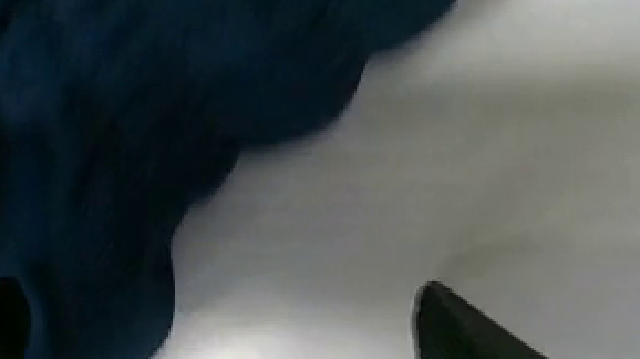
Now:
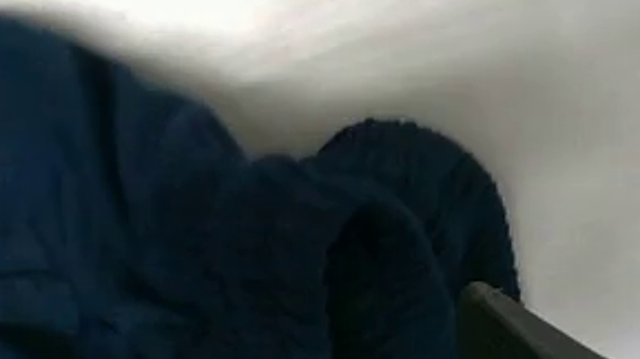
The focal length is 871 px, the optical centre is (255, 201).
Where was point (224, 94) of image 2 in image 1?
out of view
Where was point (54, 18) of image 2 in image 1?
out of view
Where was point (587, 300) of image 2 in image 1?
out of view
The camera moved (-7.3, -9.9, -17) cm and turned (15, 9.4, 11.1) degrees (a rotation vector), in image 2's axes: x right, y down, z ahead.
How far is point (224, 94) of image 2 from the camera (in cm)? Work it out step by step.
Match in image 1: out of view, so can't triangulate
Estimated depth: about 25.8 cm
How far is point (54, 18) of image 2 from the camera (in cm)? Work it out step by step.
Match in image 1: out of view, so can't triangulate
Estimated depth: about 25.9 cm
